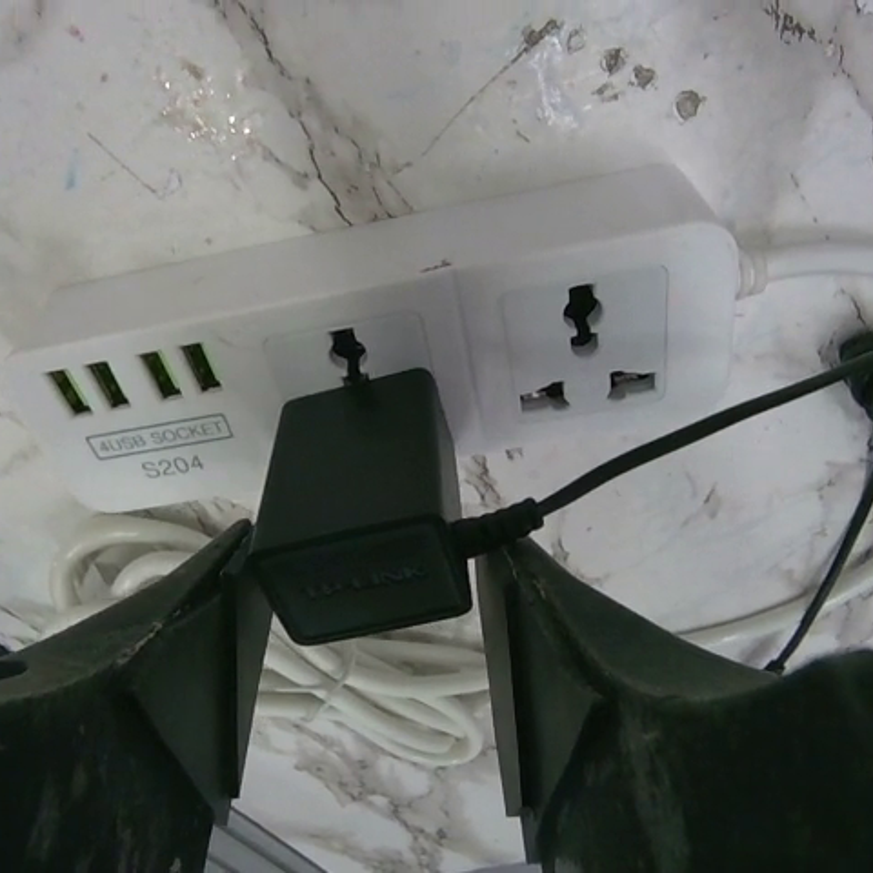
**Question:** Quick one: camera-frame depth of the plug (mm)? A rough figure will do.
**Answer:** Around 118 mm

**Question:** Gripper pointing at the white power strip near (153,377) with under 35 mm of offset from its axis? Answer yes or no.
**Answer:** No

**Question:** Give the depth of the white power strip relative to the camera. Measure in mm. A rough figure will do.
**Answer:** Around 157 mm

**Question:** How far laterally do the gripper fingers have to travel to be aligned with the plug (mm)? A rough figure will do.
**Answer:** Left by 3 mm

